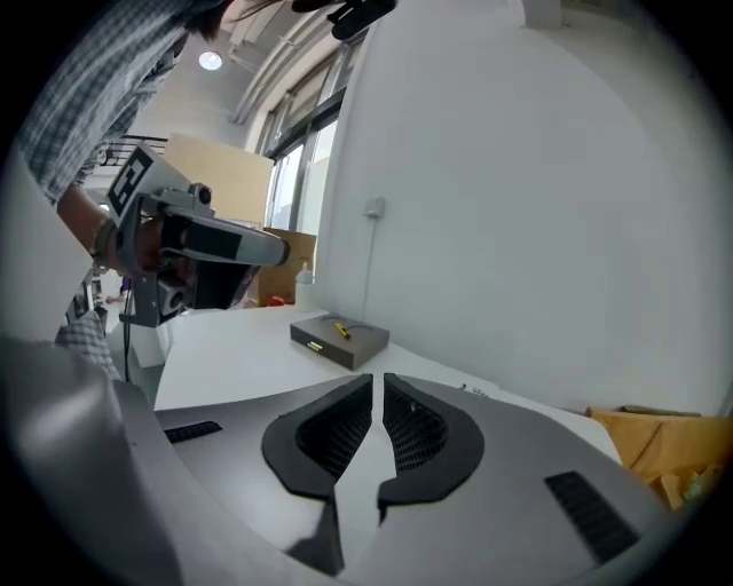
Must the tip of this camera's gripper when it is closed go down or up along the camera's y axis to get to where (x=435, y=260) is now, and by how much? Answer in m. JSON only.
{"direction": "up", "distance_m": 0.160}

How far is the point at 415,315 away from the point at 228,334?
0.631 metres

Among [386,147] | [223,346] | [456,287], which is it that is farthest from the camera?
[386,147]

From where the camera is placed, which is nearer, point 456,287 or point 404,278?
point 456,287

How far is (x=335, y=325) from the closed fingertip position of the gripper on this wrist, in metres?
0.423

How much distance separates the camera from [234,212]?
3.921ft

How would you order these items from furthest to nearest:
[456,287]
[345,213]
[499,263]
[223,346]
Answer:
[345,213]
[456,287]
[499,263]
[223,346]

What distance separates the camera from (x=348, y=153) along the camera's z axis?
769 mm

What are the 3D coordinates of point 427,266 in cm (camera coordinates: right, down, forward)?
(19.0, -8.9, 58.5)

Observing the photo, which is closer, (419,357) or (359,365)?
(359,365)

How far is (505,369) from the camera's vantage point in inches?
17.12

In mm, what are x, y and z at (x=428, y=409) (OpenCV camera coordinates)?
(25, 52, 66)

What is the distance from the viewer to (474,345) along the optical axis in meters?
0.497

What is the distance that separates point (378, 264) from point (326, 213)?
17.35 inches

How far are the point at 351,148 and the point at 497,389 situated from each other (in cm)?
115.2

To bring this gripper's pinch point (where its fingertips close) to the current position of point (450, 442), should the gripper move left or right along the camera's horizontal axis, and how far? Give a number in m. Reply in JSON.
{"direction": "right", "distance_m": 0.034}

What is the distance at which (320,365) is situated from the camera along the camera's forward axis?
1.251 ft

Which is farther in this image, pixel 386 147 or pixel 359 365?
pixel 386 147

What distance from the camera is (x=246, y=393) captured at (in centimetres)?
25.2

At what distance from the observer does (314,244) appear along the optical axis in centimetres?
101.5

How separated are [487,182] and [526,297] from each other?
368 millimetres

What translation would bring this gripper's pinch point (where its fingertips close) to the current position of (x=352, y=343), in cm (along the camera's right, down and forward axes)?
(-4.5, 7.5, 30.3)

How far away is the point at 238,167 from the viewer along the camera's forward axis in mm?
1112

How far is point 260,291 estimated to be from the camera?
2.739 feet

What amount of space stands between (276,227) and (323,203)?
1546 mm

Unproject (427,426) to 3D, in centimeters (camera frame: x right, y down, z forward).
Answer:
(2.5, 6.1, 6.5)

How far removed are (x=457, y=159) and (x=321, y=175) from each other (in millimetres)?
1433
